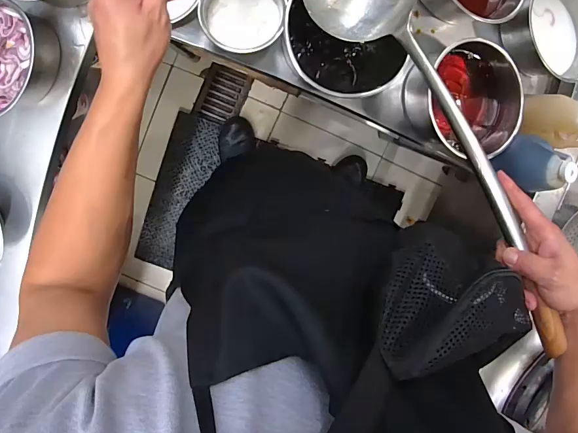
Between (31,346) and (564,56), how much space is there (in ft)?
2.775

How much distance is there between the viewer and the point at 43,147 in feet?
1.659

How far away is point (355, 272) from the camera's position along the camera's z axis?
1.140 ft

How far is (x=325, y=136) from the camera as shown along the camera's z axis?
4.527 feet

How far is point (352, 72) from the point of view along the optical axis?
22.08 inches

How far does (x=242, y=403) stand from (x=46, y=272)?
0.207m

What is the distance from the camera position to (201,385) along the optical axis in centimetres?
21.4

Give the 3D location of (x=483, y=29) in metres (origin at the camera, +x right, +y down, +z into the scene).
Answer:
(0.358, -0.324, 0.606)

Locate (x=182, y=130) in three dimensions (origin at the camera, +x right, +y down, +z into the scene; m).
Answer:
(-0.368, -0.295, 1.336)

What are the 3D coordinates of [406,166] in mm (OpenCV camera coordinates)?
(432, -176, 1428)

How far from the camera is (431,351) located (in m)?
0.228

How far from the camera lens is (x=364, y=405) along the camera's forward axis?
0.205 m

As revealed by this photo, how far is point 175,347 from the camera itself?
239 mm

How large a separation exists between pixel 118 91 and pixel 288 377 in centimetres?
25.7

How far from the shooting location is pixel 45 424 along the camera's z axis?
0.532 feet
